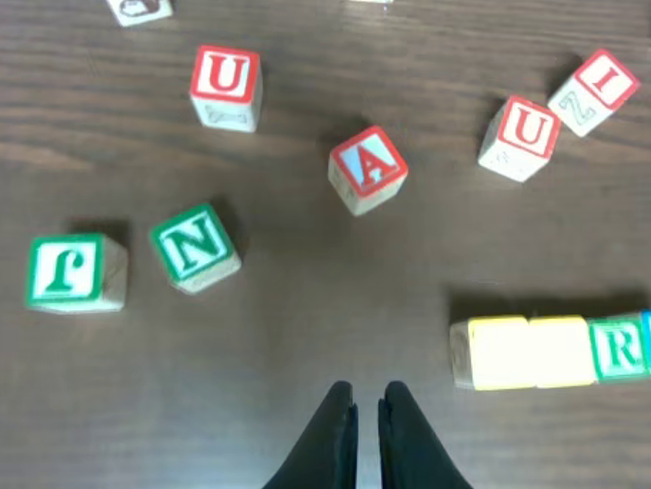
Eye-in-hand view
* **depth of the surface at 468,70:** 277 mm.
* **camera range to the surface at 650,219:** 260 mm.
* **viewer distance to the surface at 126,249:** 241 mm.
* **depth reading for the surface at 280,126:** 261 mm.
